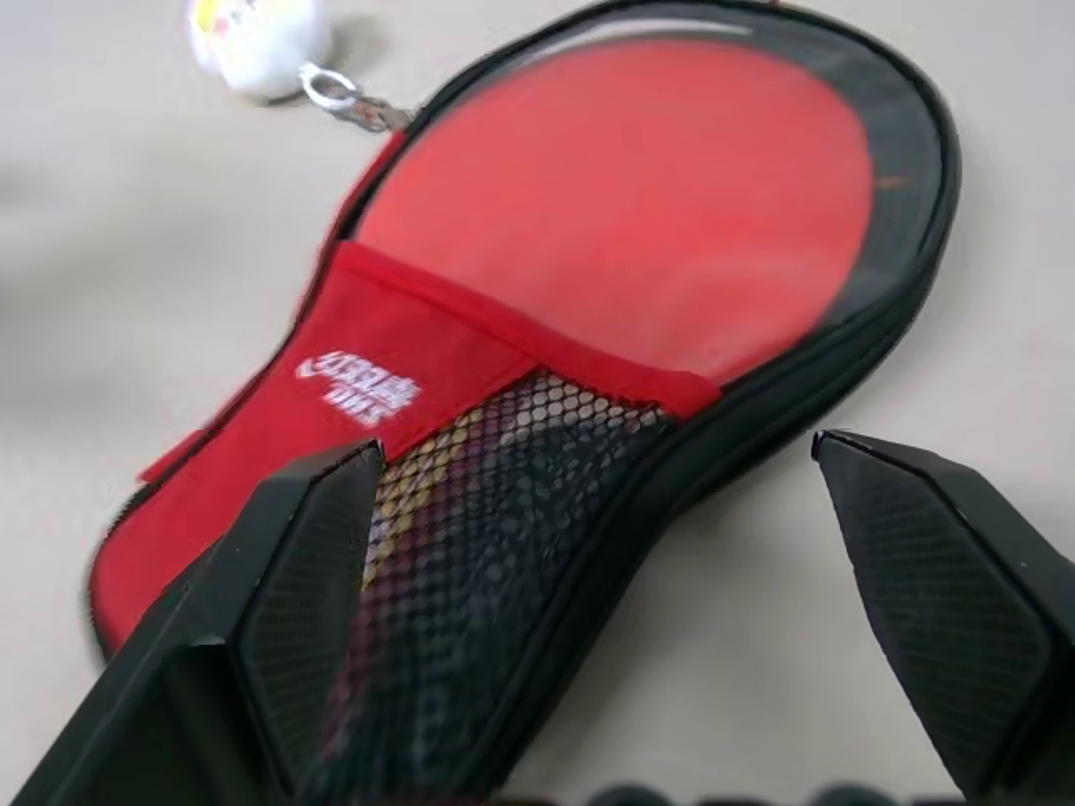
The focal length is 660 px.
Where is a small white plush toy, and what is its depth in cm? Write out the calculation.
Pixel: (256, 42)
Edge pixels: (195, 51), (328, 51)
Size in pixels = 328 - 195 = 133 px
Actual size ≈ 5.8 cm
Distance = focal length · actual size / size in pixels = 660 · 5.8 / 133 = 28.8 cm
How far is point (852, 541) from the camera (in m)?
0.094
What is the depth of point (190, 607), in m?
0.061
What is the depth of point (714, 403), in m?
0.145
